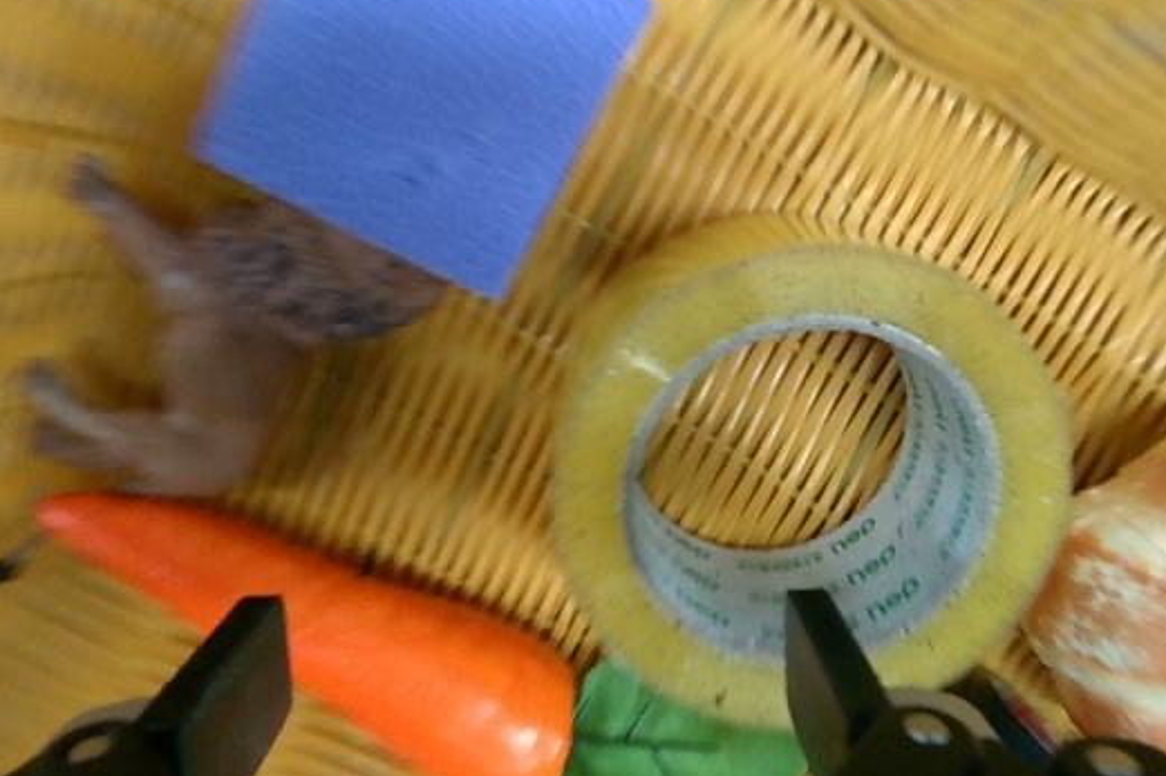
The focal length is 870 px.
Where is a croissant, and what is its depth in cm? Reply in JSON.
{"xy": [1155, 622], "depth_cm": 19.8}
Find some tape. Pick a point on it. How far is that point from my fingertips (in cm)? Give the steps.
Where the fingertips would meet: at (539, 607), depth ≈ 16.4 cm
Tape: at (932, 573), depth ≈ 20.1 cm
Forward = object depth - fingertip depth = 20.1 - 16.4 = 3.7 cm
Right of the fingertips ≈ 8.9 cm
Down from the fingertips ≈ 0.6 cm
Straight-line distance = √(forward² + right² + down²) = √(3.7² + 8.9² + 0.6²) = 9.7 cm
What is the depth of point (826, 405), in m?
0.229
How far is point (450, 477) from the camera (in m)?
0.229
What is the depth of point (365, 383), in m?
0.222
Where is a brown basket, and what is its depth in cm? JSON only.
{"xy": [920, 48], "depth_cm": 20.2}
